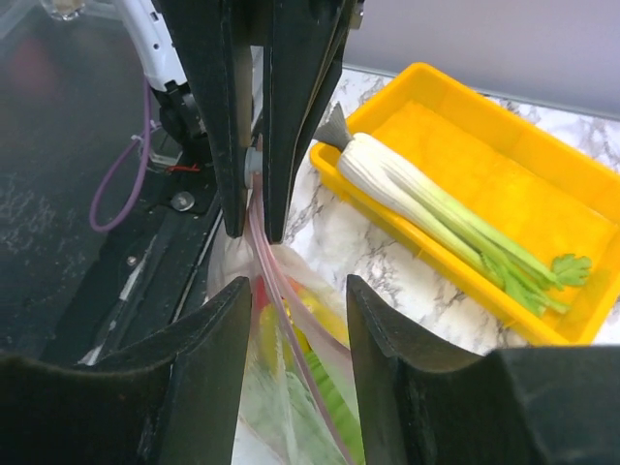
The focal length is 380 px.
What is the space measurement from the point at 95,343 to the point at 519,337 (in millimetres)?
489

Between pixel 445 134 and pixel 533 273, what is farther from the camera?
pixel 445 134

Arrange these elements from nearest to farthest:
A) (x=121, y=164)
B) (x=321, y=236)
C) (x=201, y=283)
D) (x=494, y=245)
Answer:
(x=494, y=245) → (x=201, y=283) → (x=321, y=236) → (x=121, y=164)

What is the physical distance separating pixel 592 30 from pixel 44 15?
0.92 m

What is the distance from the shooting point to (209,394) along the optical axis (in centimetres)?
7.8

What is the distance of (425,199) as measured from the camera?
423 mm

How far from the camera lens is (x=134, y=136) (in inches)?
22.22

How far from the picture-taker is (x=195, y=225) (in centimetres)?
50.3

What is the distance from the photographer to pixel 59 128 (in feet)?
1.89

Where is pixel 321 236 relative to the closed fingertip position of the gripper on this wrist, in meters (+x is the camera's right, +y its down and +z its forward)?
(0.017, -0.017, 0.347)

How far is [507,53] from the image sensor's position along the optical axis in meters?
0.60

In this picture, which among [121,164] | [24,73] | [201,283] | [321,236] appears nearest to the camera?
[201,283]

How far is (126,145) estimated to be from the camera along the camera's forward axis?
560 millimetres

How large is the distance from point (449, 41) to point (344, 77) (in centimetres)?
17.6

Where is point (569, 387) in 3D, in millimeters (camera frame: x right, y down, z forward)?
(22, 13, 32)

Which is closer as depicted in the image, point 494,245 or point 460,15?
point 494,245

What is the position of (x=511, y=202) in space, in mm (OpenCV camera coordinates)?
(274, -43, 518)

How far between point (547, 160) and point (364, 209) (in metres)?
0.26

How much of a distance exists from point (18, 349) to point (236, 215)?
44.6 cm

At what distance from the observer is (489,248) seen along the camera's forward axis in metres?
0.42

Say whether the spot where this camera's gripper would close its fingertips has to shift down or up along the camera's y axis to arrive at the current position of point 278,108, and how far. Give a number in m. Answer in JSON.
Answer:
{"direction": "up", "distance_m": 0.056}

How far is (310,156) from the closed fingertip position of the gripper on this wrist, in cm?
35.0

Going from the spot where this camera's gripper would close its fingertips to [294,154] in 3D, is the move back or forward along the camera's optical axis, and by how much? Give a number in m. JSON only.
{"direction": "back", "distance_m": 0.029}

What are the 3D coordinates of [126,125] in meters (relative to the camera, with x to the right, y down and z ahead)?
(-0.285, -0.167, 0.578)

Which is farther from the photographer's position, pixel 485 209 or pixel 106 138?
pixel 106 138

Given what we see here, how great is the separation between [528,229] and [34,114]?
0.75 m

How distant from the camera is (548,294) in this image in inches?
17.88
